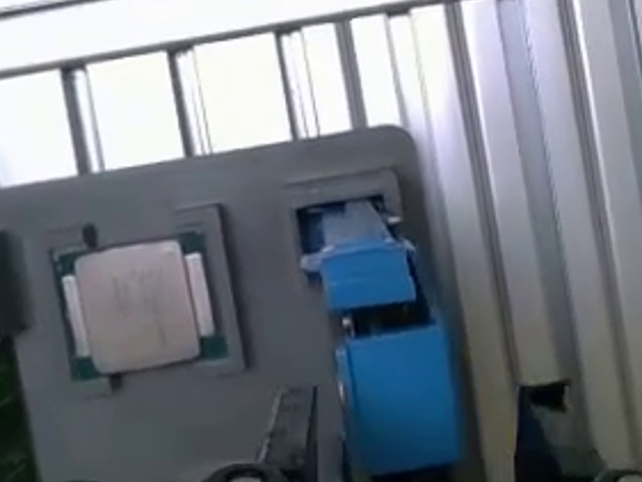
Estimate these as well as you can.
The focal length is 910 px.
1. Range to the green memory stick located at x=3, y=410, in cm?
Approx. 31.9 centimetres.
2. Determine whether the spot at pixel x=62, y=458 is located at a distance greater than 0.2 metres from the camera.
Yep.
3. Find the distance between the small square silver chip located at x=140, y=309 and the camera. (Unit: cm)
Approx. 31.1 centimetres.
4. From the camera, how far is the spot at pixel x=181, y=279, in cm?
Approx. 30.8 centimetres.
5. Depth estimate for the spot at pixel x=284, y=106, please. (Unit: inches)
Approx. 12.7 inches.
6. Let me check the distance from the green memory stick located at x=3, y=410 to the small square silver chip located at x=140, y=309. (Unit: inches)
Approx. 2.4 inches.
